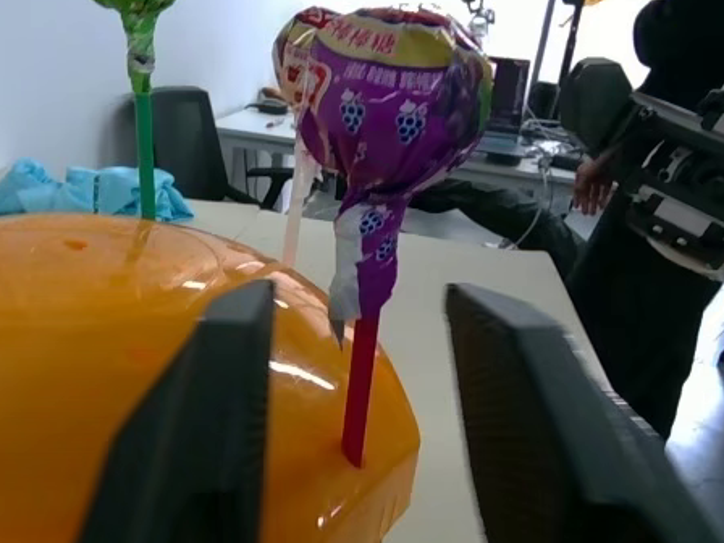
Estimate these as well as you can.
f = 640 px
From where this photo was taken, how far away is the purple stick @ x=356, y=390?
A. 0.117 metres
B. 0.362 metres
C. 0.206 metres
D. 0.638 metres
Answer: A
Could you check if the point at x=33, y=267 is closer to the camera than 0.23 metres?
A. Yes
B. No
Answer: A
